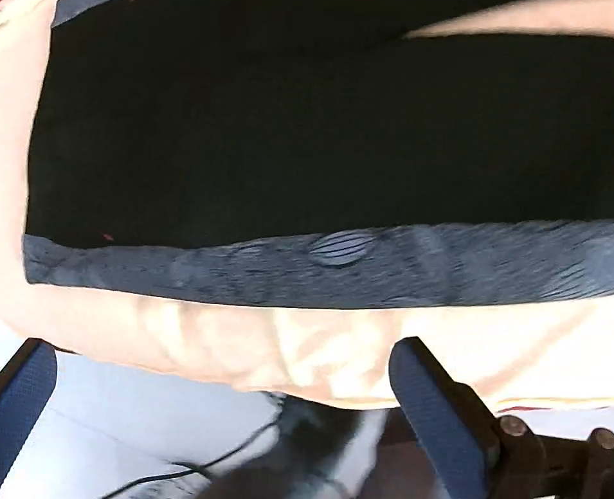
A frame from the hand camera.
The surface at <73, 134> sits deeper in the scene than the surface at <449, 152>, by 11.4 centimeters.
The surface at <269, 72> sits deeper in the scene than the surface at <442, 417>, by 18.4 centimeters.
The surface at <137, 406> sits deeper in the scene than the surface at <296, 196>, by 75.9 centimeters.
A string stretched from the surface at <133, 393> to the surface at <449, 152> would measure 109.8 centimeters.
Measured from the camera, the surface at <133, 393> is 101.9 centimeters away.
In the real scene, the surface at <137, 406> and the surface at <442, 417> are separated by 114.3 centimeters, point to point.
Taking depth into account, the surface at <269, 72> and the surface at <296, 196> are 9.9 centimeters apart.
